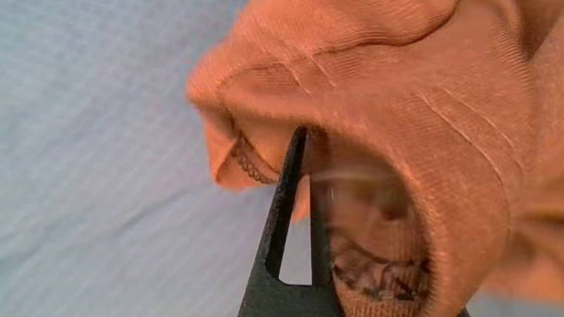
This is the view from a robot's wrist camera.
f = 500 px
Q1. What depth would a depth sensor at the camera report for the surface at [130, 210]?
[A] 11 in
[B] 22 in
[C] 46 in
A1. [A] 11 in

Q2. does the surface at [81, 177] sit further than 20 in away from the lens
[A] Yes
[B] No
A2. [B] No

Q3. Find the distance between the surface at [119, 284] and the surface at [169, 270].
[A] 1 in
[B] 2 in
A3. [A] 1 in

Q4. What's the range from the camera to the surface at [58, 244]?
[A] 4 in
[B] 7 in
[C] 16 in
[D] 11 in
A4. [D] 11 in

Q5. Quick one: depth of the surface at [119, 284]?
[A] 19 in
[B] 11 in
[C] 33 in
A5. [B] 11 in

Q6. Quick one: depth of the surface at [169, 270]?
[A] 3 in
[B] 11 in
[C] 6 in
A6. [B] 11 in

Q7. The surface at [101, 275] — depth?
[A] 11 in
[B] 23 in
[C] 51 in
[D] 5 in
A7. [A] 11 in

